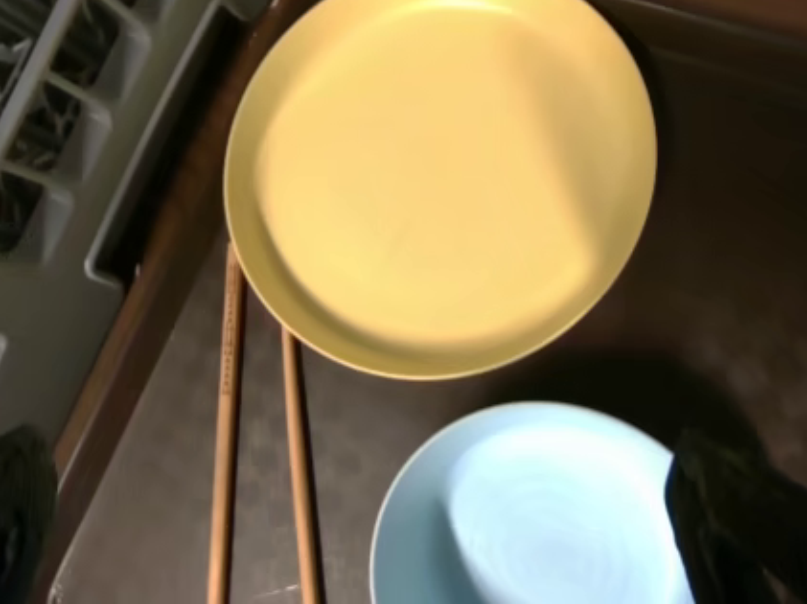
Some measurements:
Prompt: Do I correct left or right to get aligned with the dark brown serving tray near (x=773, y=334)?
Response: right

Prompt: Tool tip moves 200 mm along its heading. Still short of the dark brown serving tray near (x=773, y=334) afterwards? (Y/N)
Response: N

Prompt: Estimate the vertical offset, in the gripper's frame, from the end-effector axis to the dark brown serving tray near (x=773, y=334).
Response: down by 52 mm

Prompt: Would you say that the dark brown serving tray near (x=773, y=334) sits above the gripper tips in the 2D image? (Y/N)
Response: Y

